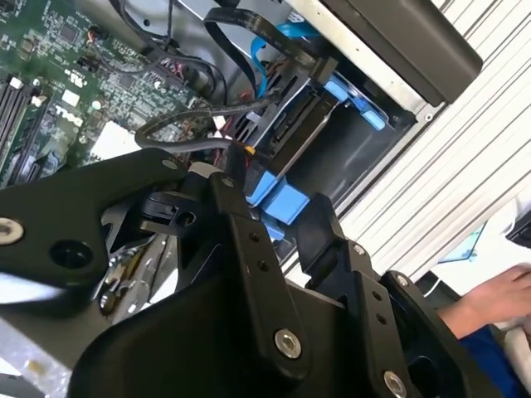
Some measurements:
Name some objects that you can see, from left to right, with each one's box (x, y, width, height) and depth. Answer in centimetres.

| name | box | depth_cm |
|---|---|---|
| green circuit board | [0, 0, 201, 187] | 31.8 |
| black cable | [89, 40, 74, 35] | 30.7 |
| black cable | [110, 0, 118, 104] | 30.7 |
| black cable | [203, 7, 115, 89] | 14.5 |
| blue cable | [251, 22, 69, 76] | 17.7 |

